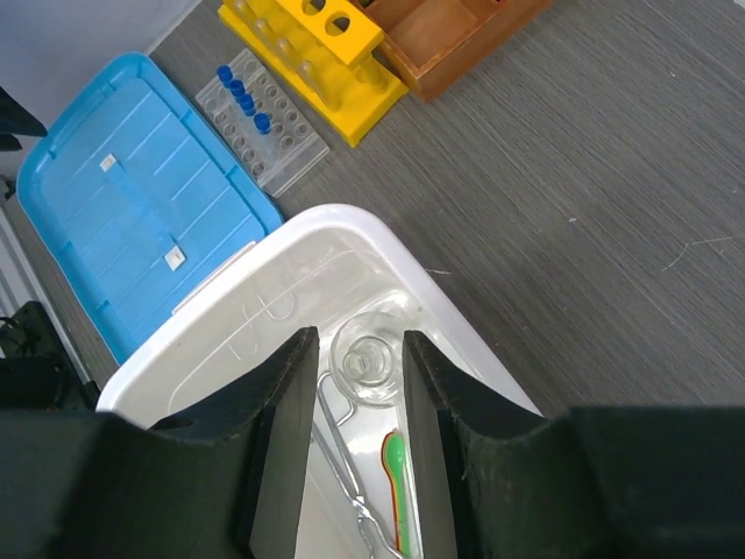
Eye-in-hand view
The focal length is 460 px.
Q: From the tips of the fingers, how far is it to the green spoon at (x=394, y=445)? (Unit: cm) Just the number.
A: 28.2
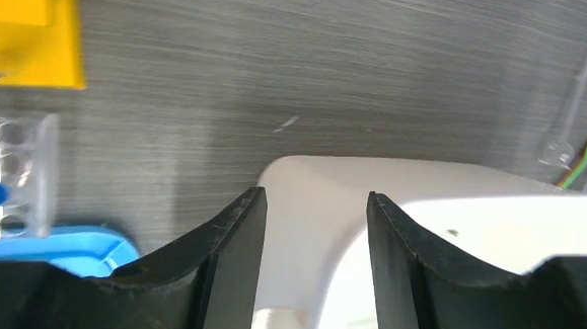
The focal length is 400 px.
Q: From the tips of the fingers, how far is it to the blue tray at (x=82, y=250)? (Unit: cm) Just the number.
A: 22.6
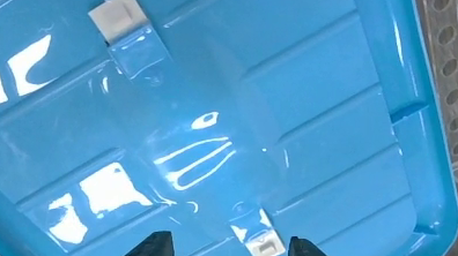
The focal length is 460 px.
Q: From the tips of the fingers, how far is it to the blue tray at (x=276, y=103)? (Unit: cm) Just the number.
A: 10.4
